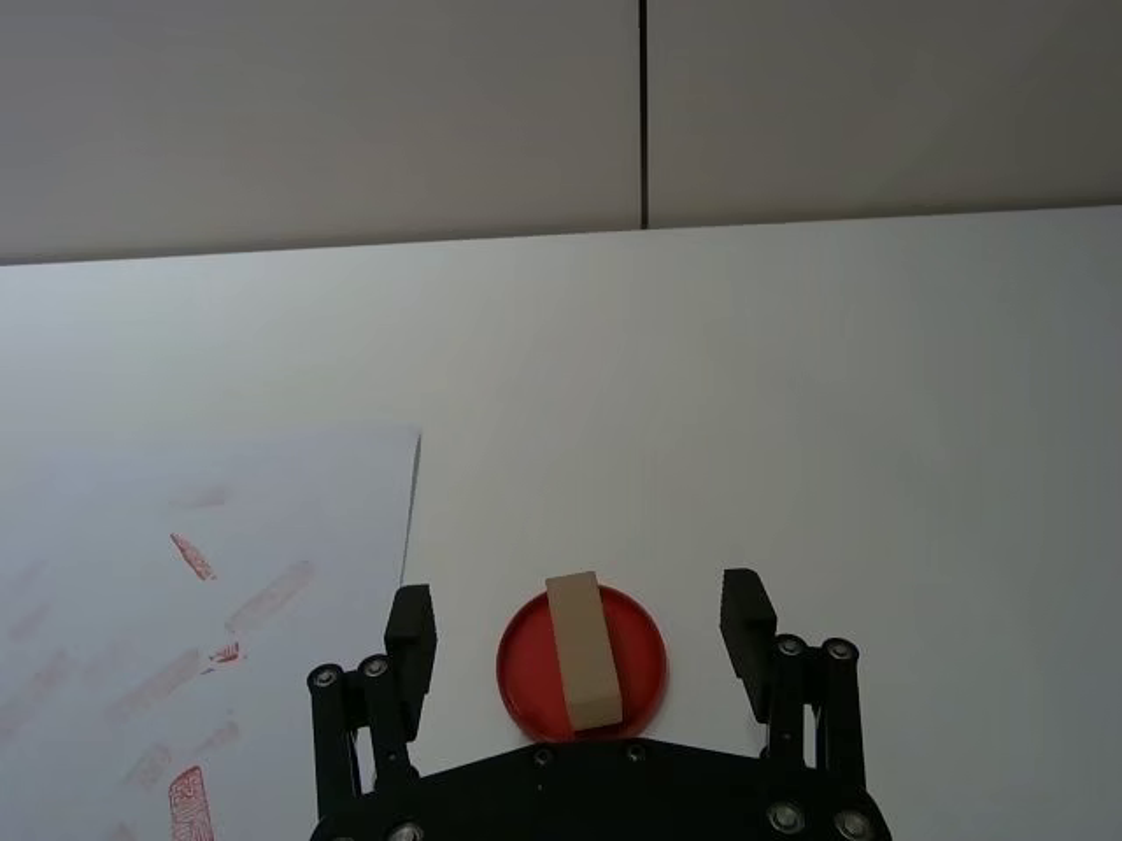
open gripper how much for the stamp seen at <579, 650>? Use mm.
19
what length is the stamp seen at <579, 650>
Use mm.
52
